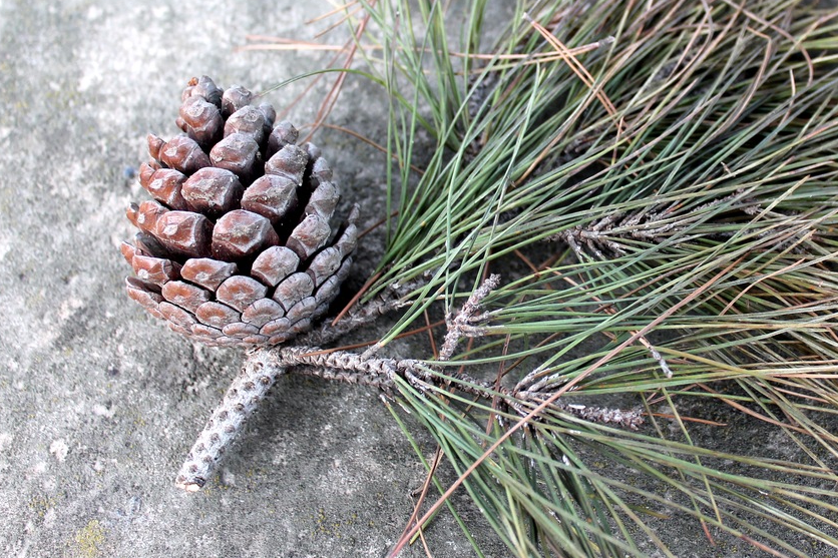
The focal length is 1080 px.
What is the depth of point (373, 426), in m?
0.415
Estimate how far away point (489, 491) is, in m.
0.352
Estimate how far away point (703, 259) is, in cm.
37.2
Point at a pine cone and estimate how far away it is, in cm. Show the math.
Pixel: (236, 224)
Endpoints: (210, 78), (253, 345)
Size in the image = sqrt((253 - 210)^2 + (345 - 78)^2) = 270 px
True size ≈ 9.3 cm
Depth = focal length * true size / size in the image = 1080 * 9.3 / 270 = 37.2 cm
